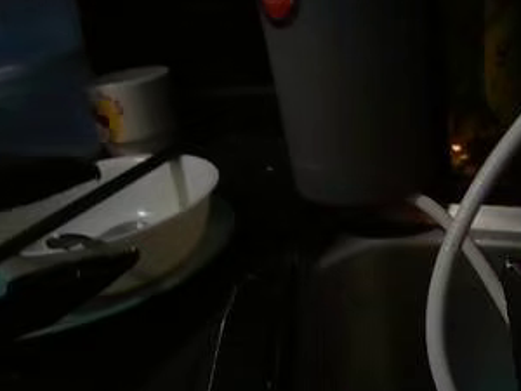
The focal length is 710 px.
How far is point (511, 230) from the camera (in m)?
0.504
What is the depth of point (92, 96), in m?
0.677
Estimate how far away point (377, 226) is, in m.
0.541
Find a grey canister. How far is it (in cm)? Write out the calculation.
Location: (336, 28)
Endpoints: (266, 42), (438, 7)
Apparent span = √((438 - 266)² + (42 - 7)²) = 176 px
Physical span ≈ 12.3 cm
Depth = focal length × physical span / apparent span = 710 × 12.3 / 176 = 49.6 cm
